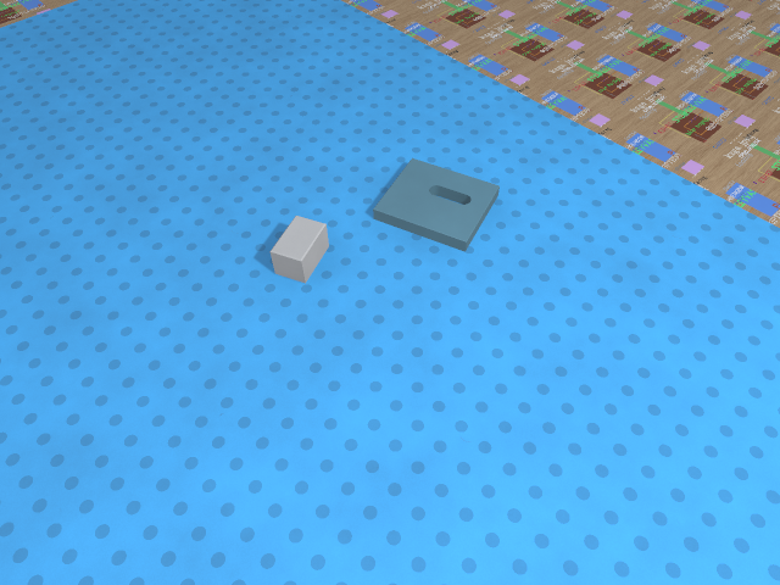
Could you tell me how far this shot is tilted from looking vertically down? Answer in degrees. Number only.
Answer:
39
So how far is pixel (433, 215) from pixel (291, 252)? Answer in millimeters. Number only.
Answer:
119
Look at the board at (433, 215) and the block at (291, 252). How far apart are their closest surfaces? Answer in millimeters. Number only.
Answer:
46
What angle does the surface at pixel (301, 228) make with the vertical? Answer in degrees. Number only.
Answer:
90
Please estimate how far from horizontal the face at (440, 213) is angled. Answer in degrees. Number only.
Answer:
0
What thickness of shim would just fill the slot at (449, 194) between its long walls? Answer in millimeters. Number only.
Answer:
12
